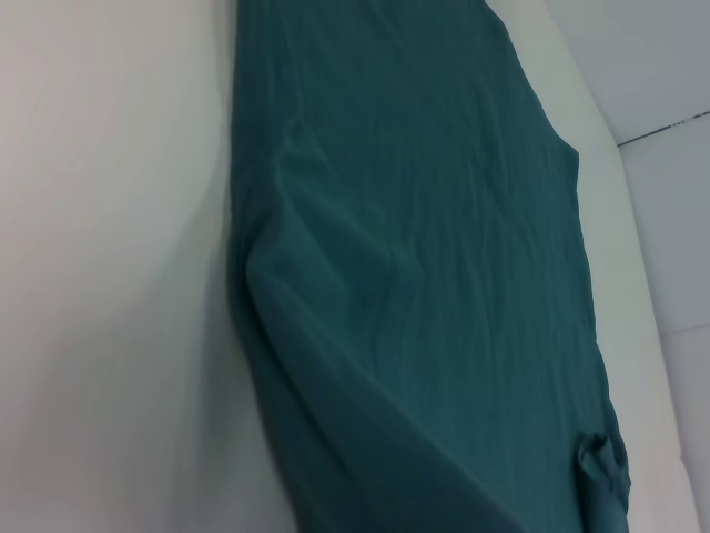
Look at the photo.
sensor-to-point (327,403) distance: 24.2 centimetres
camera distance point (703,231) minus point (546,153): 35.1 centimetres
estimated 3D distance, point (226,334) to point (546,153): 55.6 centimetres
